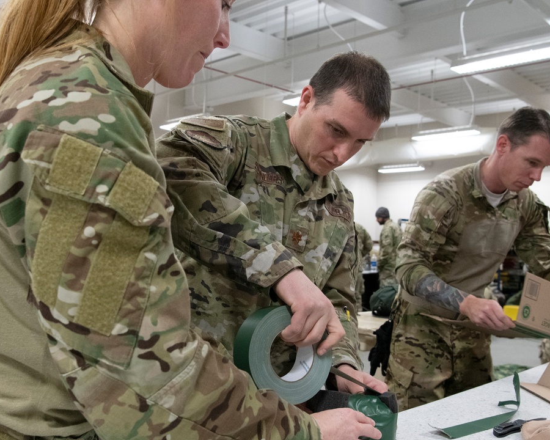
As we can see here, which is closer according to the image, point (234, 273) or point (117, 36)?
point (117, 36)

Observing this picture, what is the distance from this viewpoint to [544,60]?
8.76 m

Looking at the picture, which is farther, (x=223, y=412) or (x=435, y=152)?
(x=435, y=152)

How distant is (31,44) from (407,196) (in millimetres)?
15198

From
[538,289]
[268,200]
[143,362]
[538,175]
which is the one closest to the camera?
[143,362]

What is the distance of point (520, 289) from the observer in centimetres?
1082

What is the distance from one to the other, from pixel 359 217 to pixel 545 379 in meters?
13.8

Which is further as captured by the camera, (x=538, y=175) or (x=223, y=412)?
(x=538, y=175)

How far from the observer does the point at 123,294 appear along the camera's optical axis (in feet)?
1.97

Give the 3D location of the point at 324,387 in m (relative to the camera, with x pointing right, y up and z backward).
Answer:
(0.12, -0.42, -1.38)

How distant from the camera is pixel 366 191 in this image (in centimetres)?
1570

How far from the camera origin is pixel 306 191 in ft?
5.58

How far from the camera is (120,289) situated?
1.97 ft

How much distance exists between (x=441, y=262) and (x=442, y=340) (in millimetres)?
400

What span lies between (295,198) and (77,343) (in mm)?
1124

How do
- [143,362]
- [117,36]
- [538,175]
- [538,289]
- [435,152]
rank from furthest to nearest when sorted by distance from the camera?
[435,152] > [538,175] > [538,289] > [117,36] > [143,362]

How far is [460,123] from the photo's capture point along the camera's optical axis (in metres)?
12.3

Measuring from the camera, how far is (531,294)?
7.13 ft

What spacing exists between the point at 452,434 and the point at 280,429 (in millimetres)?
935

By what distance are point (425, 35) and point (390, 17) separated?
0.60 m

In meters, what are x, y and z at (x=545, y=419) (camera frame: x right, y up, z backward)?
(0.81, -0.60, -1.67)

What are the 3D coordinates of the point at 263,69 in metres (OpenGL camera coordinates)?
(-0.21, 2.63, -9.68)

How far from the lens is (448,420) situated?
1.65 metres
